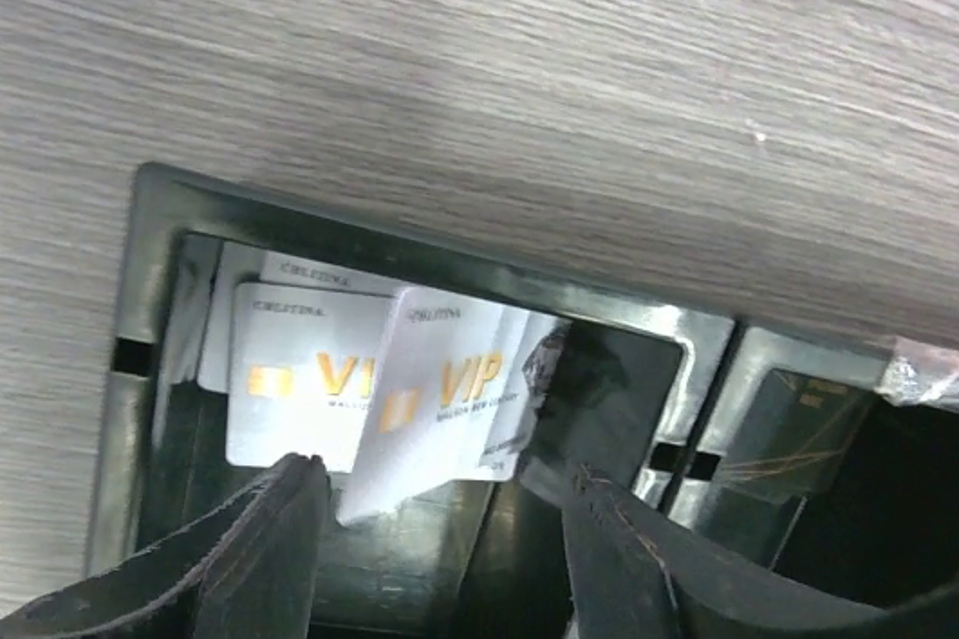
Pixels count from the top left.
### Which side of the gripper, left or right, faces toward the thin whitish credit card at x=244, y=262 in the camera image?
left

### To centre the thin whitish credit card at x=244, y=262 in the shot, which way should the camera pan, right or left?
left

